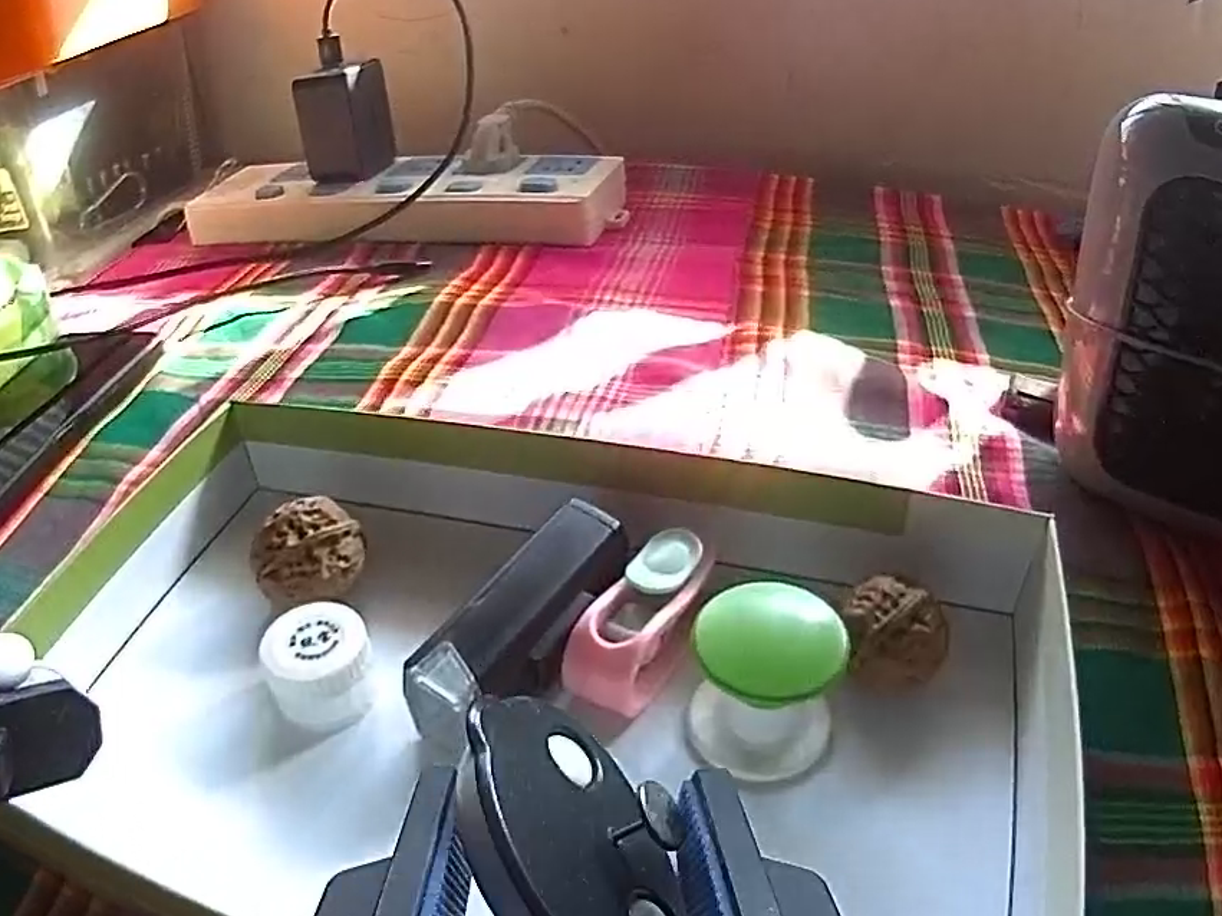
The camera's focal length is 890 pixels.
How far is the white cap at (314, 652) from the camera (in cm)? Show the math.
Real size ~ 3.1 cm
Opposite edges: (308, 605), (325, 730)
Size in pixels = sqrt((325 - 308)**2 + (730 - 605)**2) = 126 px
Depth = focal length * real size / size in pixels = 890 * 3.1 / 126 = 21.9 cm
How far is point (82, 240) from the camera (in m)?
0.51
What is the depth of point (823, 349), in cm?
32.1
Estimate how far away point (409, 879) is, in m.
0.09
